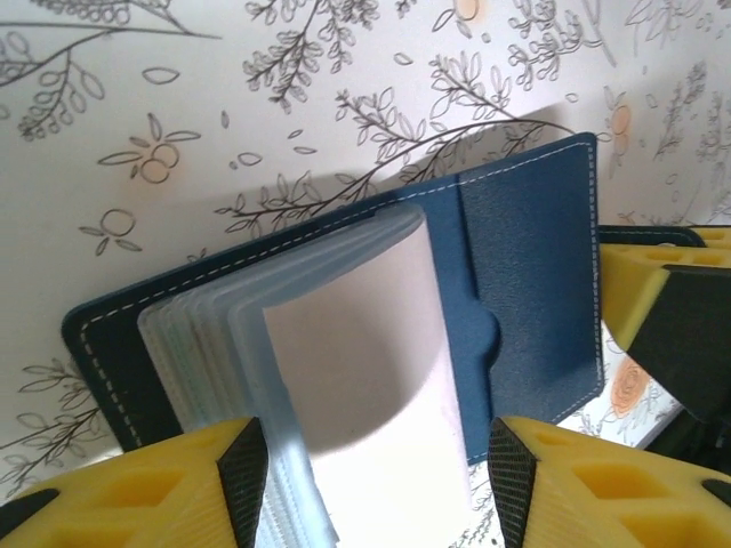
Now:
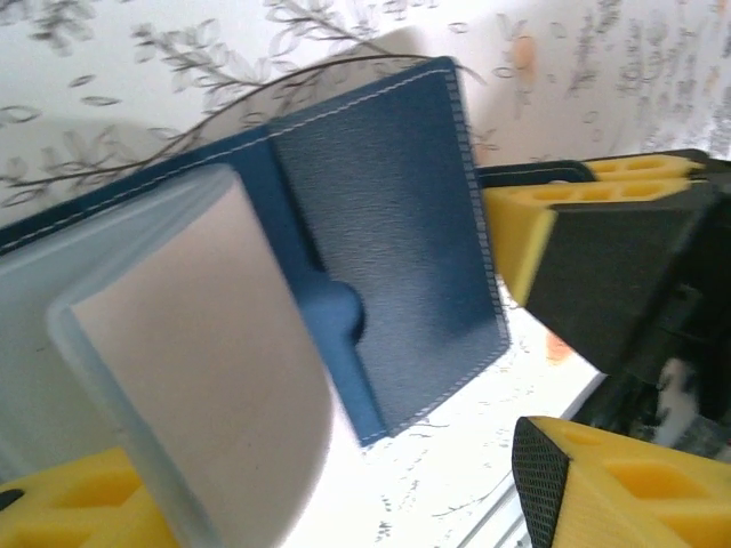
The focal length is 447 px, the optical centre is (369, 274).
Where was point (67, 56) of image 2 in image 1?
[290, 114]
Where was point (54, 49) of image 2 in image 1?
[282, 109]
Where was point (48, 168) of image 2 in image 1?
[262, 202]
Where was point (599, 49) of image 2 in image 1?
[684, 118]
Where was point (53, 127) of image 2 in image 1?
[270, 170]
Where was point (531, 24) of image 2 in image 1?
[630, 95]
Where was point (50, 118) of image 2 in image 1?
[270, 162]
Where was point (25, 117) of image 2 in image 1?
[253, 161]
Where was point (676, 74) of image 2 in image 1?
out of view
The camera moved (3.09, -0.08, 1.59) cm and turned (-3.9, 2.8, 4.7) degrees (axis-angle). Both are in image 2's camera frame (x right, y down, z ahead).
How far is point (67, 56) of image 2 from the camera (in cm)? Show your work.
In image 1: (290, 114)
Lens distortion: small
Corrected for the turn = (290, 114) rotated by (3.9, -2.8, -4.7) degrees = (250, 85)
Shift in x = 250 - 67 = 183 px
Pixels from centre = 250 - 369 = -119 px
Depth = (focal length * move right - pixels from centre * move ahead) / shift = (447 * 3.09 - (-119) * 1.59) / 183 = (1381.23 - (-189.21)) / 183 = 1570.44 / 183 = 8.6 cm
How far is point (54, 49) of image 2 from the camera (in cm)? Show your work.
In image 1: (282, 109)
Lens distortion: small
Corrected for the turn = (282, 109) rotated by (3.9, -2.8, -4.7) degrees = (241, 80)
Shift in x = 241 - 54 = 187 px
Pixels from centre = 241 - 369 = -128 px
Depth = (focal length * move right - pixels from centre * move ahead) / shift = (447 * 3.09 - (-128) * 1.59) / 187 = (1381.23 - (-203.52)) / 187 = 1584.75 / 187 = 8.5 cm
